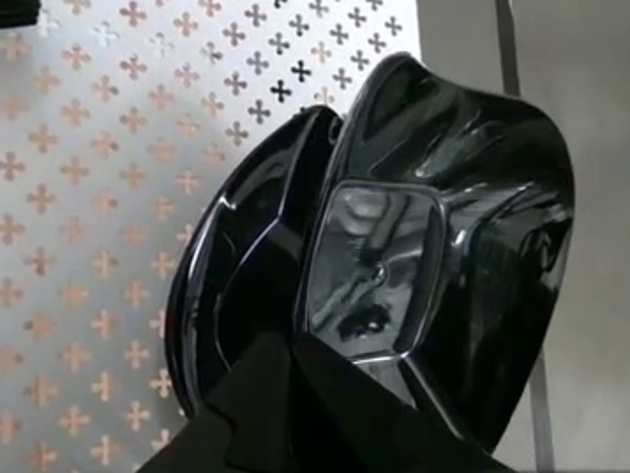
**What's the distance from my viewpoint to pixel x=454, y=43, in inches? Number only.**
69.4

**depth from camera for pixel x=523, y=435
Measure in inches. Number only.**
65.4

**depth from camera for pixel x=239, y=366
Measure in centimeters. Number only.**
8.6

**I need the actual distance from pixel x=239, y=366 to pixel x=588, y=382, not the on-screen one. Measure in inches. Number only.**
79.0

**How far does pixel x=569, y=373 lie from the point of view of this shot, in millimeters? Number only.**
1810

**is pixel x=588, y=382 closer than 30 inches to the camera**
No

